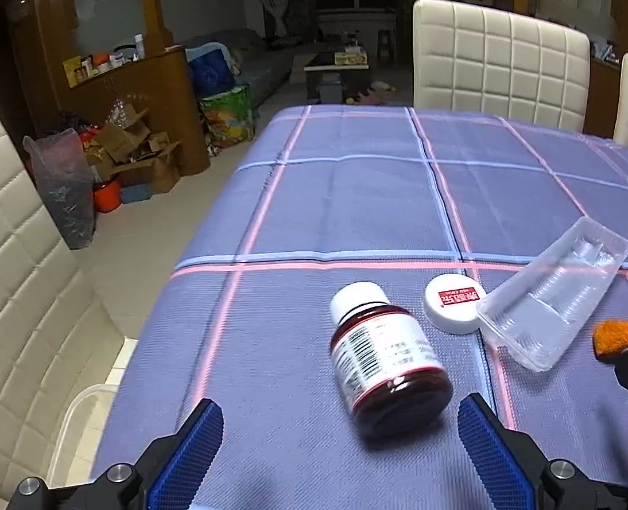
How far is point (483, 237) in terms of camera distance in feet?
0.809

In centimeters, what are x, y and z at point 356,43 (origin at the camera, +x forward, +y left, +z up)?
(331.5, -40.1, 231.0)

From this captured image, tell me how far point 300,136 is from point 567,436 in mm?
413

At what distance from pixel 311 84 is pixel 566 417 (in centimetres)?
335.7

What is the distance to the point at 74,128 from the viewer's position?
179.4 centimetres

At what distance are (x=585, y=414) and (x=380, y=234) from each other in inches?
7.24

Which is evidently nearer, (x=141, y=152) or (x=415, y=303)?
(x=415, y=303)

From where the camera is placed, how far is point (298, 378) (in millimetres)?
171

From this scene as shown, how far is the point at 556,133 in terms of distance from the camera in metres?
0.447

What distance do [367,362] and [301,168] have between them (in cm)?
26.0

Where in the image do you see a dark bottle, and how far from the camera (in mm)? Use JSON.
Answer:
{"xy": [387, 358], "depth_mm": 127}

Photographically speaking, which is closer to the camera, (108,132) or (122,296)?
(122,296)

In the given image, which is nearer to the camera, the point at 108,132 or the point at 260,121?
the point at 108,132

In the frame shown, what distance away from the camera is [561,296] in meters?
0.192

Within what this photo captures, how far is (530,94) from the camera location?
1.859 feet

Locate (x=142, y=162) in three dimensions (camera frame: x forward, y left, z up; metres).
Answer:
(1.916, 1.040, 0.590)

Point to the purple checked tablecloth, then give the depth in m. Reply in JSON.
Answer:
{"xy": [369, 191], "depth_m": 0.307}

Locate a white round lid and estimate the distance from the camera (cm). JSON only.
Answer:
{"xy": [453, 303], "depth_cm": 18.4}

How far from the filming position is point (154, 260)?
1547 millimetres

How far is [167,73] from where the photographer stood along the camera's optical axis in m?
1.774

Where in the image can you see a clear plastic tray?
(553, 300)
